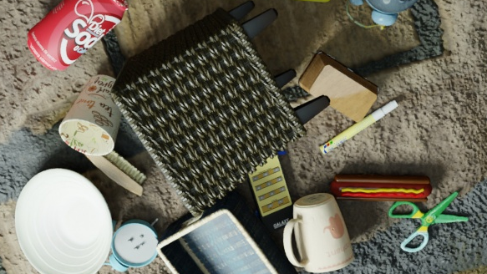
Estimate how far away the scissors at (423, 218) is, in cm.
120.4
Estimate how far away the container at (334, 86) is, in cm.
112.0
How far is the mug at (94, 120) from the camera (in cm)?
112.7
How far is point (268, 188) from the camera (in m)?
1.175
